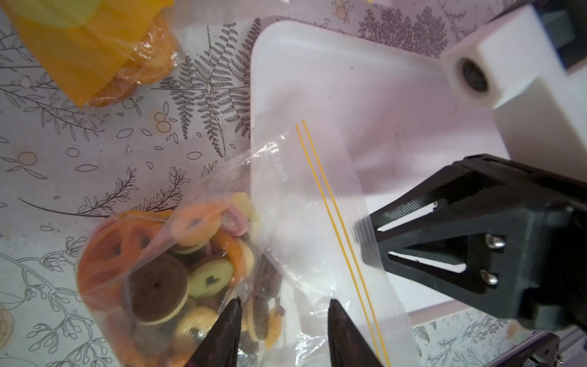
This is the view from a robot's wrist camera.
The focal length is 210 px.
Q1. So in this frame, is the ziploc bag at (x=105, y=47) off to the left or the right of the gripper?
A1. left

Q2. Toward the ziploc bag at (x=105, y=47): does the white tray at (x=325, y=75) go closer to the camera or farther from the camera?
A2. closer

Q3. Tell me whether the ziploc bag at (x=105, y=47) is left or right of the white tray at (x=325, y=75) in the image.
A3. left

